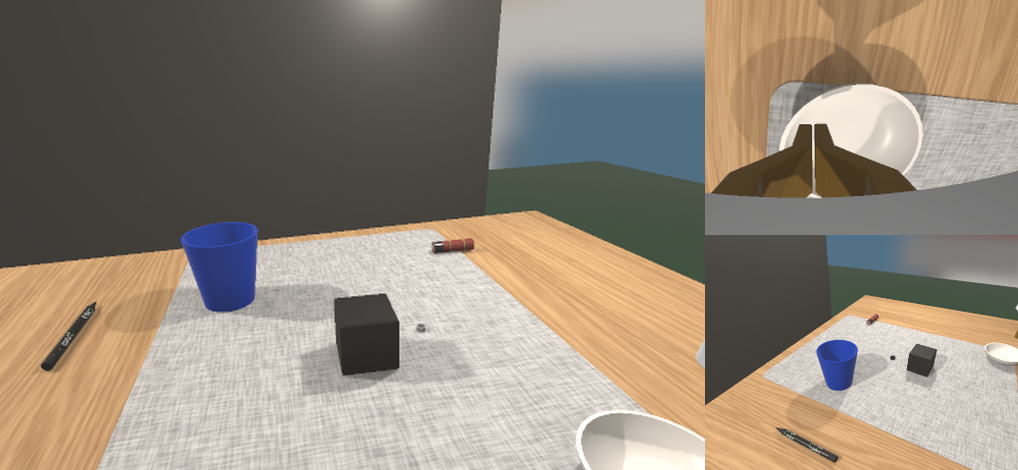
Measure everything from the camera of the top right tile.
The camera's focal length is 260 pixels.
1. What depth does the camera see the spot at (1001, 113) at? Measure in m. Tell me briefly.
The spot at (1001, 113) has a depth from the camera of 0.221 meters.
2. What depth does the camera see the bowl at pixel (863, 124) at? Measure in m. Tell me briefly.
The bowl at pixel (863, 124) has a depth from the camera of 0.180 meters.
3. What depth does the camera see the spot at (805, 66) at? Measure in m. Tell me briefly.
The spot at (805, 66) has a depth from the camera of 0.153 meters.
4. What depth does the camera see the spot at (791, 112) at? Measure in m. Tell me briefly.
The spot at (791, 112) has a depth from the camera of 0.165 meters.
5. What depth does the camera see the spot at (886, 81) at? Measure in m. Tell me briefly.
The spot at (886, 81) has a depth from the camera of 0.173 meters.
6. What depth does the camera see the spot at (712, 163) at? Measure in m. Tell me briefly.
The spot at (712, 163) has a depth from the camera of 0.173 meters.
